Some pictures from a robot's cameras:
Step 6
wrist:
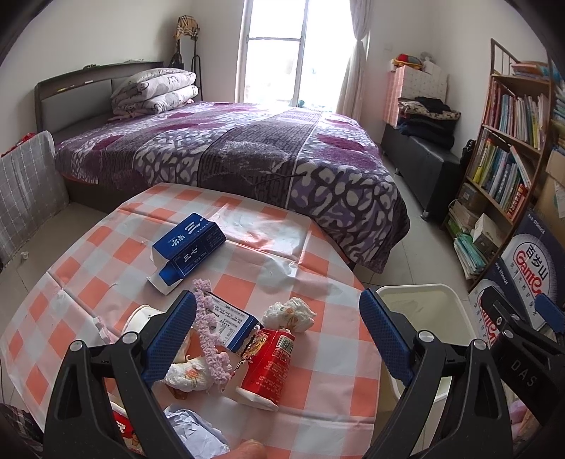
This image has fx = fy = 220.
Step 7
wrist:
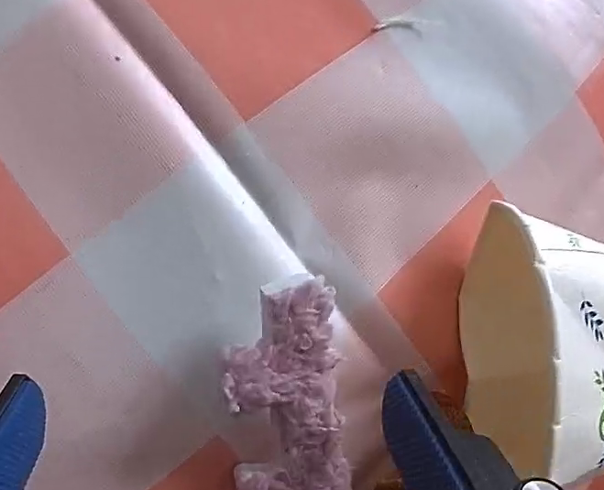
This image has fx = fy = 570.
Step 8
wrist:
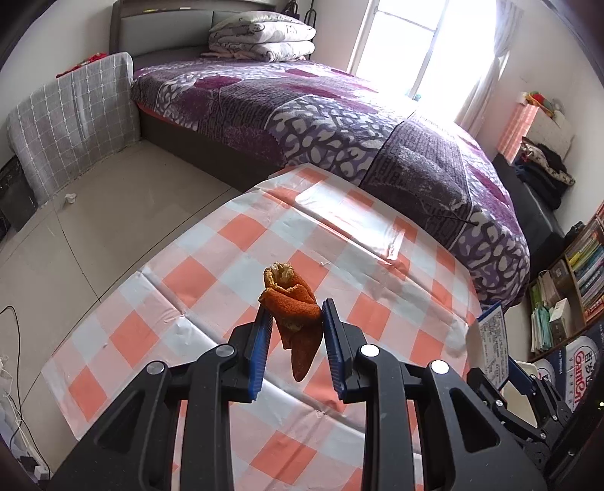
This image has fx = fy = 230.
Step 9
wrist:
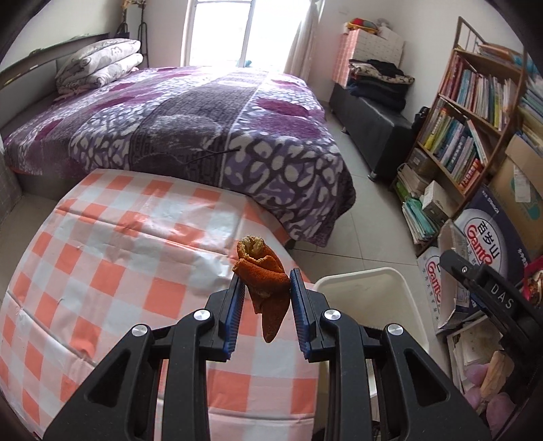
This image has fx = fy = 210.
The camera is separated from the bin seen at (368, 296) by 427 millimetres.
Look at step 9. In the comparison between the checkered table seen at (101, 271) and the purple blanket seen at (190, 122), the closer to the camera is the checkered table.
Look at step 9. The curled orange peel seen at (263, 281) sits 103 millimetres from the camera.
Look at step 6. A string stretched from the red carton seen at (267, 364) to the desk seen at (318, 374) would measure 78 millimetres.
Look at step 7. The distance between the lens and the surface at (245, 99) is 143 millimetres.
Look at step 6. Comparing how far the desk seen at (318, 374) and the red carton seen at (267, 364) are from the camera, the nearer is the red carton.
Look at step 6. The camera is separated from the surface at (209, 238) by 353 millimetres.
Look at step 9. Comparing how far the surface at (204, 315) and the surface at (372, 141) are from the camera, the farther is the surface at (372, 141).
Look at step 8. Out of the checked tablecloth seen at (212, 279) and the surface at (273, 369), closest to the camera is the surface at (273, 369).
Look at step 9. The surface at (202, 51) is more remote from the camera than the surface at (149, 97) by 1145 millimetres.
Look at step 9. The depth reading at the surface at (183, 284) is 285 millimetres.
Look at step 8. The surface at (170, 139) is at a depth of 810 millimetres.
